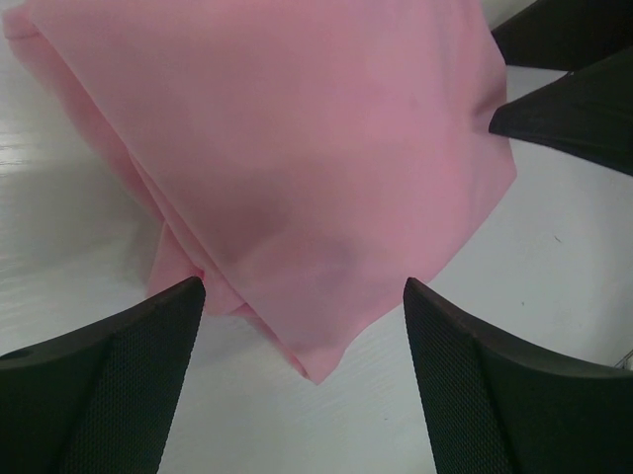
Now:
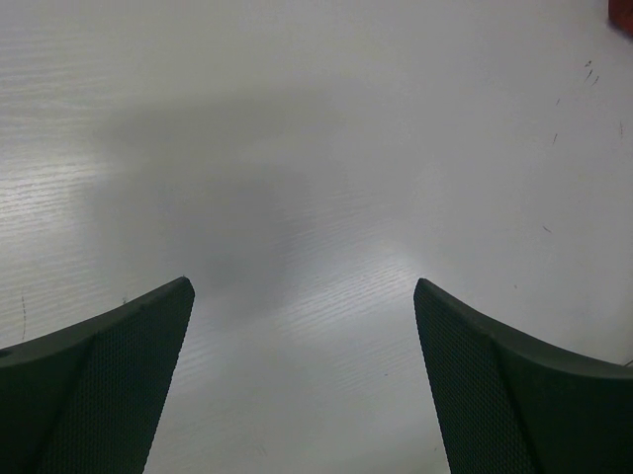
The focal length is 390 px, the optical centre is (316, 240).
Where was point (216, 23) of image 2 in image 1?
out of view
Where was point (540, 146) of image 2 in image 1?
hidden
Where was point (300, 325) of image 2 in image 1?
[288, 377]
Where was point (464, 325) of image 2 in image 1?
on the gripper
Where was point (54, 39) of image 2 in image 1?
out of view
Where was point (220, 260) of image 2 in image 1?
hidden
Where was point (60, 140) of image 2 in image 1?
out of view
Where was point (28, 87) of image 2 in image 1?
out of view
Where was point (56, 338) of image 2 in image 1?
on the gripper
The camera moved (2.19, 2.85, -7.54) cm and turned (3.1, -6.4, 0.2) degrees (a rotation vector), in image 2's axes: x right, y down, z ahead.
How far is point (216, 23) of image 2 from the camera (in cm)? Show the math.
Same point in image 1: out of view, so can't triangulate
Estimated depth: about 24.1 cm
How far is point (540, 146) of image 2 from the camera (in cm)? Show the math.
Same point in image 1: hidden, so can't triangulate
Estimated depth: about 39.0 cm
